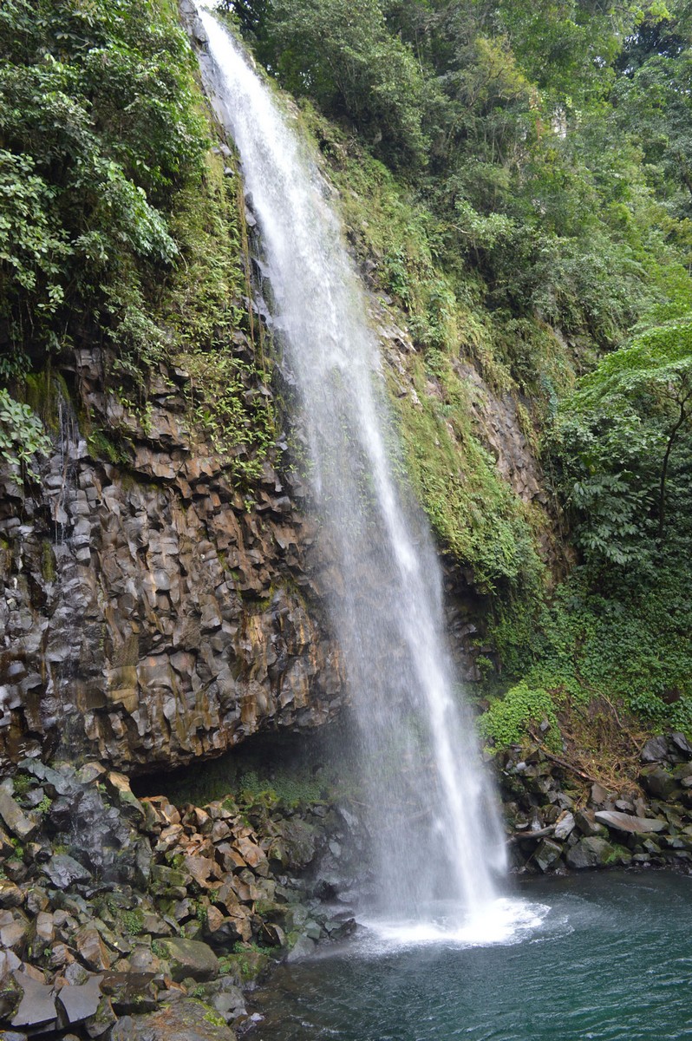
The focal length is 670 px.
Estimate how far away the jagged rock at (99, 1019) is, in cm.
537.9
